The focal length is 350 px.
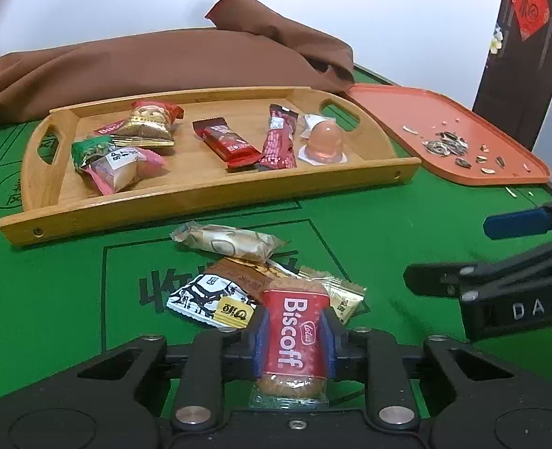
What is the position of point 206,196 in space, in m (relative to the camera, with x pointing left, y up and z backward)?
(0.051, 0.020, -0.252)

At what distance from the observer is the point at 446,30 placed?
3.515 feet

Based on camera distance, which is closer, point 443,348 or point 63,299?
point 443,348

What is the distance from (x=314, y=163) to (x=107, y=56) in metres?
0.36

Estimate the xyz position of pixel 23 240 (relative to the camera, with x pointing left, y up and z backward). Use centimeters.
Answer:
(18.5, -1.0, -20.4)

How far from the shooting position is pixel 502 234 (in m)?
0.22

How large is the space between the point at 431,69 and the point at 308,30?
795 mm

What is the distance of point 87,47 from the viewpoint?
0.41 metres

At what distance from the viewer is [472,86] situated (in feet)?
4.15

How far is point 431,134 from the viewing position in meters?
0.47

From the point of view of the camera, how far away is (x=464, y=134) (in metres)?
0.49

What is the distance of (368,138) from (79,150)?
0.29m

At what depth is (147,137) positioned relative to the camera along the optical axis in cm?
30.6

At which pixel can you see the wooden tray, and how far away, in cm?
[215, 197], 25.5 cm

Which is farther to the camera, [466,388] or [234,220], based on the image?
[234,220]

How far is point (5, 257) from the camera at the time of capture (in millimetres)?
201

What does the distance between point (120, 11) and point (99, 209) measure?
855mm
